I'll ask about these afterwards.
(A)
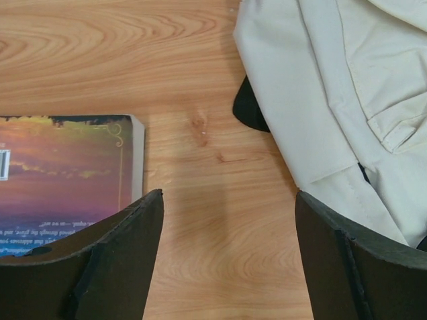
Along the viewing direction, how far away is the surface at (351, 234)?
Roughly 8.7 centimetres.

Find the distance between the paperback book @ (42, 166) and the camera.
Roughly 22.1 centimetres.

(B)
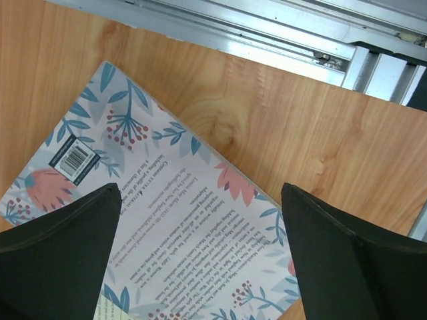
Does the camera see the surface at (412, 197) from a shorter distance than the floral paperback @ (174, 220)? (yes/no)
No.

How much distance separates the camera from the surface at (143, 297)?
Roughly 19.6 centimetres.

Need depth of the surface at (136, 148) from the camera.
Roughly 17.7 centimetres.

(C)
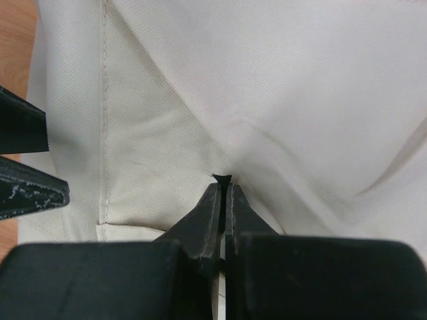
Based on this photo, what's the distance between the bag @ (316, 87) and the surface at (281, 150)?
Roughly 3.4 centimetres.

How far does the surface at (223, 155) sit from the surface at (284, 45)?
Roughly 6.0 centimetres.

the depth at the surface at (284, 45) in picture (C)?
Roughly 12.8 centimetres.

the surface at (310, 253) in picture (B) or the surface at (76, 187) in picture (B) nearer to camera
The surface at (310, 253) in picture (B).

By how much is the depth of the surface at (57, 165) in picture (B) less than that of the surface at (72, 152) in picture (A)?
4.3 centimetres.

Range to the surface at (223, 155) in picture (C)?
Roughly 14.7 centimetres.

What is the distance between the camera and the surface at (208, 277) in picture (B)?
Roughly 19.5 centimetres.

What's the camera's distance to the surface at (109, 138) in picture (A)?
Roughly 22.1 centimetres.

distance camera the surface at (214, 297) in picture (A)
Roughly 23.4 centimetres.

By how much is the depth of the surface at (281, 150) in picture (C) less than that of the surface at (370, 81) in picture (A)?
9.2 centimetres.

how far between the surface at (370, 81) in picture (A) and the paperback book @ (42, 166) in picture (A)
Roughly 26.5 centimetres.

